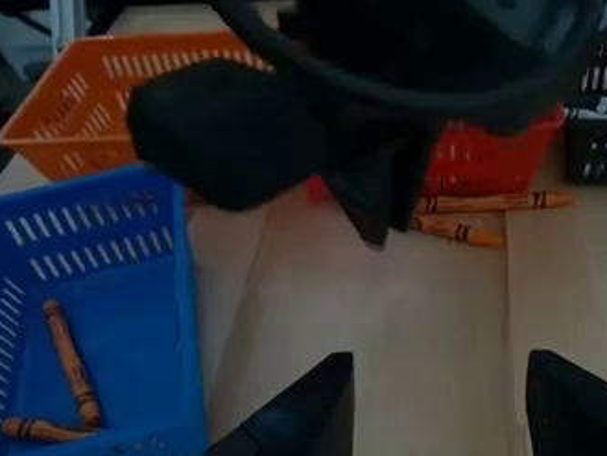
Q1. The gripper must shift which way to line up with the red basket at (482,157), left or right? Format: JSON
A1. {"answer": "right"}

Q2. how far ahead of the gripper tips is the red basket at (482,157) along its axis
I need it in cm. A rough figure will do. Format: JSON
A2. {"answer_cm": 22}

